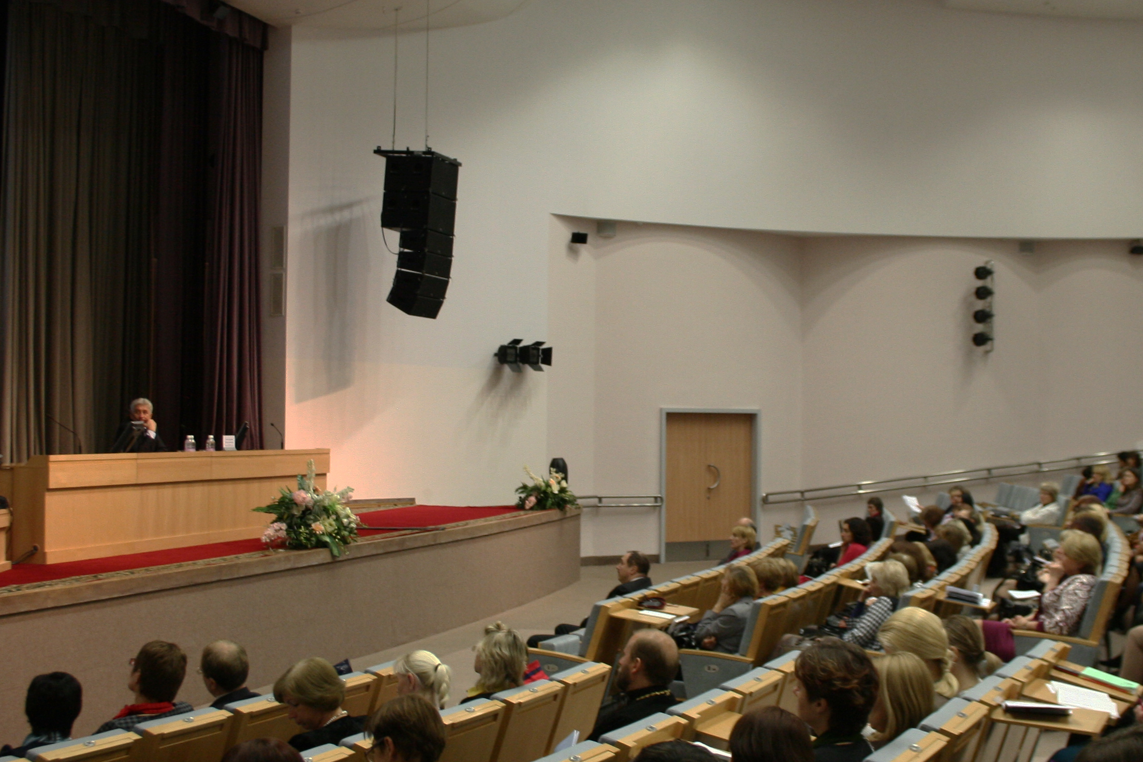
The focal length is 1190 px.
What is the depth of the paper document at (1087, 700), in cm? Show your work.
Opposite edges: (1051, 691), (1117, 705)
True size ≈ 21.9 cm
Size in the image = √((1117 − 1051)² + (705 − 691)²) = 67 px
Depth = focal length × true size ÷ size in the image = 1190 × 21.9 ÷ 67 = 389.0 cm
